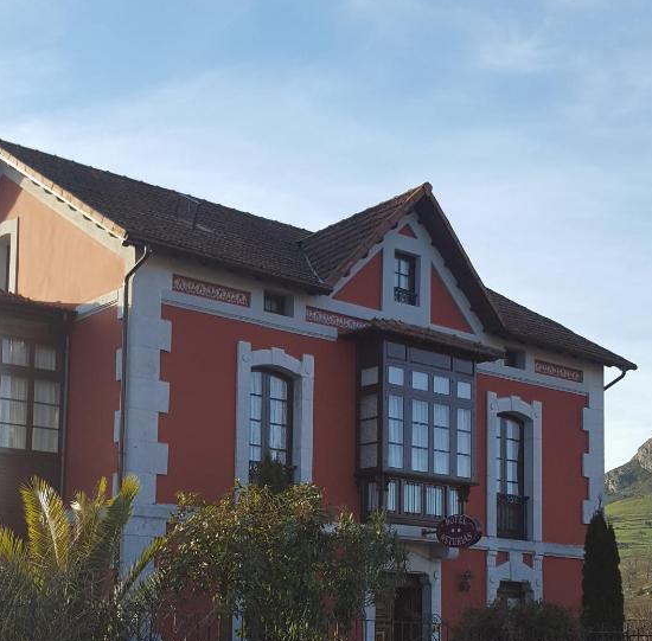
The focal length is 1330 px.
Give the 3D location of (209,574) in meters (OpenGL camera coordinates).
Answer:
(-1.43, -3.10, -16.22)

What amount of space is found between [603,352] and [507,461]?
349 centimetres

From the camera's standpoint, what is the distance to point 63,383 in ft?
70.2

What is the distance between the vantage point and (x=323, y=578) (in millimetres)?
16017

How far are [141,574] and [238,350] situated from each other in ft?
13.6

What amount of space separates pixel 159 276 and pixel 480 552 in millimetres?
8354

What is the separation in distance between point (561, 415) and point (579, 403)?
0.69 m

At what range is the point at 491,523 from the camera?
81.8ft

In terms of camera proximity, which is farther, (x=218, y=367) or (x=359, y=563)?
(x=218, y=367)

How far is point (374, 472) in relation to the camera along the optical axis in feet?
73.2

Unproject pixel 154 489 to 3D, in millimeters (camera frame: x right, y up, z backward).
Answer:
(-2564, -2538, -19863)

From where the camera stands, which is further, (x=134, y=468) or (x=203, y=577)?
(x=134, y=468)

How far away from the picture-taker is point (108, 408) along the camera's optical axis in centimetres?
2022

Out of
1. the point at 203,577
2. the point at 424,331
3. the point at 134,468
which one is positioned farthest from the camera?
the point at 424,331

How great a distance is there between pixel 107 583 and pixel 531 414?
1127cm

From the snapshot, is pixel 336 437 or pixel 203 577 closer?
pixel 203 577

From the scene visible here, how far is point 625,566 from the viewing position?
7911 centimetres

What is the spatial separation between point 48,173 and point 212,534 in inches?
354

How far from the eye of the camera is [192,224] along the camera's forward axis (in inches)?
891

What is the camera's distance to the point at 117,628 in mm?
14748

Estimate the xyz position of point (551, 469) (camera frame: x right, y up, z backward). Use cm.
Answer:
(449, -297, -2650)

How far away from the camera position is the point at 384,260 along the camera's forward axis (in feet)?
79.1

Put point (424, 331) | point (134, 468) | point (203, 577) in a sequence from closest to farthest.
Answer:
point (203, 577) → point (134, 468) → point (424, 331)
